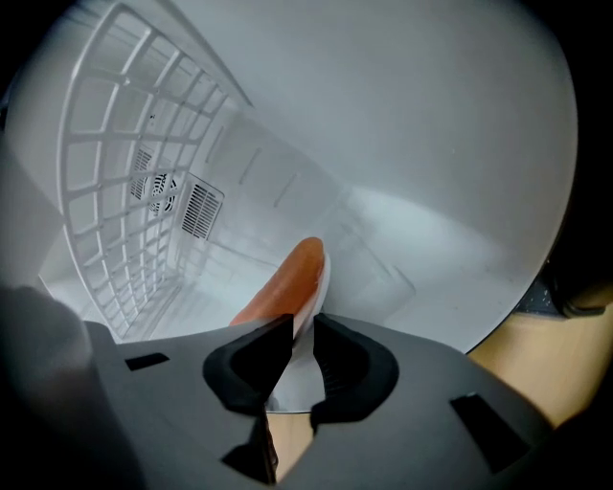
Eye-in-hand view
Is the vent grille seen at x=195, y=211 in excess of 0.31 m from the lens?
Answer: No
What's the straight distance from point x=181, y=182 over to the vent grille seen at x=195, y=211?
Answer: 0.051 m
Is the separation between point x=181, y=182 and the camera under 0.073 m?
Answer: No
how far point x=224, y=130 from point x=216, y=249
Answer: Somewhere around 0.190 m.
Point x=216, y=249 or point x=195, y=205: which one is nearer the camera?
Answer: That would be point x=195, y=205.
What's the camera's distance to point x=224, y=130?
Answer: Approximately 0.149 m.
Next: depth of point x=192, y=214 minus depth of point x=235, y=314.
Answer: Around -0.091 m, I think.
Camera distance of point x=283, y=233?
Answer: The camera is 0.226 m from point x=283, y=233.
